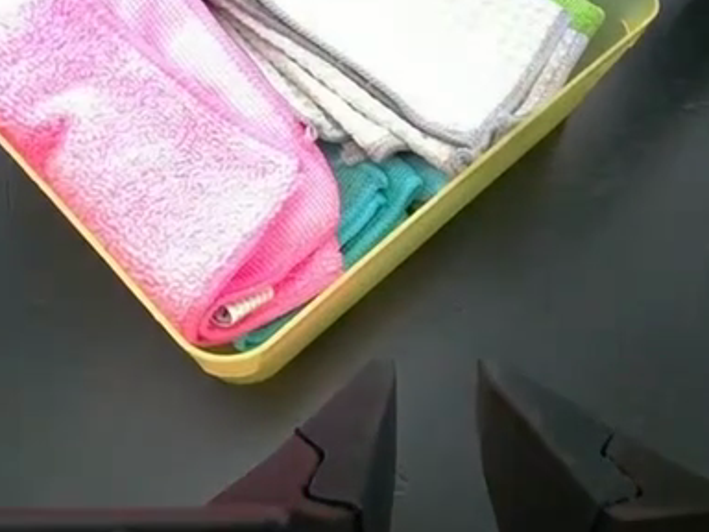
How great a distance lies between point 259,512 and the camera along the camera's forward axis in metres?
0.036

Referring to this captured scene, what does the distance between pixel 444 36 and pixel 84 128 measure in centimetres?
14.3

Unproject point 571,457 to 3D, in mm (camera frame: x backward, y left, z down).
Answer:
(-66, -25, 22)

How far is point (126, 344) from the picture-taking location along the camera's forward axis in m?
0.234

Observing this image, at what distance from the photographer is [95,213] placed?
21.0 cm

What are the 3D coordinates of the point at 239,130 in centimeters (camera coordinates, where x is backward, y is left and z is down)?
(-22.4, 4.2, -5.0)

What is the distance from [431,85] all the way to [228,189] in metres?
0.089

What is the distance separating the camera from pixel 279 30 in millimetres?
244

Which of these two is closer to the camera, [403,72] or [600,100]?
[403,72]

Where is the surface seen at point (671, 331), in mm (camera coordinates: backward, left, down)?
(-258, -141, 29)

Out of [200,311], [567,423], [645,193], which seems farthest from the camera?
[645,193]

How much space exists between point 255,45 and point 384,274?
108 mm

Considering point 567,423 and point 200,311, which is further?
point 200,311

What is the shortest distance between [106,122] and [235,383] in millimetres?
105

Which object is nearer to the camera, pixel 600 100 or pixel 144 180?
pixel 144 180

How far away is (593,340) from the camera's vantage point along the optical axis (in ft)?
0.830

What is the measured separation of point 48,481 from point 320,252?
12.6cm

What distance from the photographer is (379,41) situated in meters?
0.242

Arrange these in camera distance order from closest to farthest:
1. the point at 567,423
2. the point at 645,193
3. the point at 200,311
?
the point at 567,423, the point at 200,311, the point at 645,193

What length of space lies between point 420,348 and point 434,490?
56mm

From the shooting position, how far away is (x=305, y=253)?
0.229 meters

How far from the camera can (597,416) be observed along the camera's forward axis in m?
0.239

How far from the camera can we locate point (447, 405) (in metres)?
0.235
